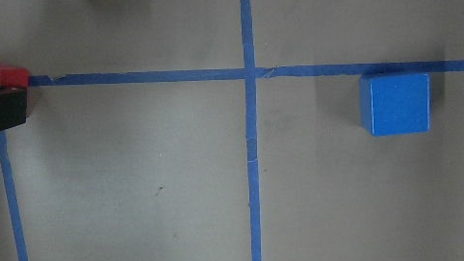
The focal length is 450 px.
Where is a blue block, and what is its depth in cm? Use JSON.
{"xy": [395, 101], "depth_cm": 37.5}
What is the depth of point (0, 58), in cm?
42.0
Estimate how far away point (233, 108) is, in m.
0.429
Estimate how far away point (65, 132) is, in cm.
43.7
